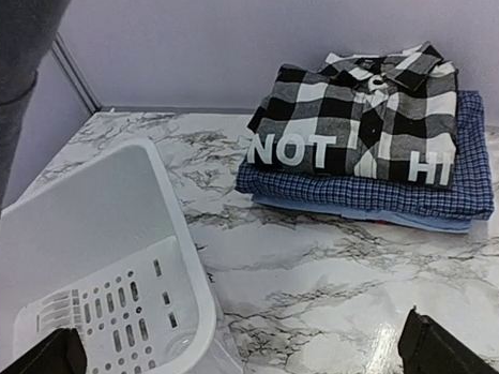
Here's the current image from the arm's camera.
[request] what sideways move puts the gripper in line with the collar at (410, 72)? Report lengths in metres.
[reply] 0.219 metres right.
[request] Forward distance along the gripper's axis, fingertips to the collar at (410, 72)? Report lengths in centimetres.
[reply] 35.2 centimetres.
